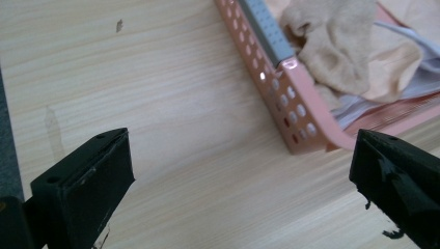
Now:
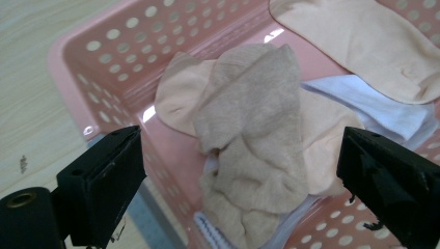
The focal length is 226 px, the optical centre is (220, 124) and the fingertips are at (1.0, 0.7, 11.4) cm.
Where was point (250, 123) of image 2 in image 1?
[337, 14]
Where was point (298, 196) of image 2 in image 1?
[363, 84]
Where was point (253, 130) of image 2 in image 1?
[339, 19]
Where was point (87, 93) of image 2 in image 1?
out of view
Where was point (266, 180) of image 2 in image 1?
[341, 61]
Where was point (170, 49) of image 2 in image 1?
out of view
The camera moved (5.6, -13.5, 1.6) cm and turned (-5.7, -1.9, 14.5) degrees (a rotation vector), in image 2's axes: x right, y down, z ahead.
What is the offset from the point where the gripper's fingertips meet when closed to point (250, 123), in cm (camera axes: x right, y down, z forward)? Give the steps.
Match in image 1: (337, 14)
Lens distortion: small
Corrected for the turn = (337, 14) rotated by (5.7, 1.9, -14.5) degrees = (317, -47)
Parallax in y = -47 - 123 = -170 px
Pixels from centre = -47 - 124 = -171 px
Depth = (focal length · move down - pixels from centre · move ahead) / parallax = (226 · (-13.5) - (-171) · 1.6) / (-170) = (-3051 - (-273.6)) / (-170) = -2777.4 / (-170) = 16.3 cm
Right of the camera = (x - centre x) · depth / focal length = (250 - 220) · 16.3 / 226 = 2.2 cm
Down from the camera = (y - centre y) · depth / focal length = (123 - 124) · 16.3 / 226 = -0.1 cm
From the fingertips = (right, down, depth) - fingertips = (2.2, -0.1, 16.3) - (1.0, 0.7, 11.4) = (1.2, -0.8, 4.9) cm
Would the fingertips close on that exact spot? no
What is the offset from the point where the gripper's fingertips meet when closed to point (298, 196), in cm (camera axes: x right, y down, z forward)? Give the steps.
Match in image 1: (363, 84)
Lens distortion: small
Corrected for the turn = (363, 84) rotated by (5.7, 1.9, -14.5) degrees = (360, 22)
Parallax in y = 22 - 196 = -174 px
Pixels from centre = 22 - 124 = -102 px
Depth = (focal length · move down - pixels from centre · move ahead) / parallax = (226 · (-13.5) - (-102) · 1.6) / (-174) = (-3051 - (-163.2)) / (-174) = -2887.8 / (-174) = 16.6 cm
Right of the camera = (x - centre x) · depth / focal length = (298 - 220) · 16.6 / 226 = 5.7 cm
Down from the camera = (y - centre y) · depth / focal length = (196 - 124) · 16.6 / 226 = 5.3 cm
From the fingertips = (right, down, depth) - fingertips = (5.7, 5.3, 16.6) - (1.0, 0.7, 11.4) = (4.7, 4.6, 5.2) cm
Would the fingertips close on that exact spot? no
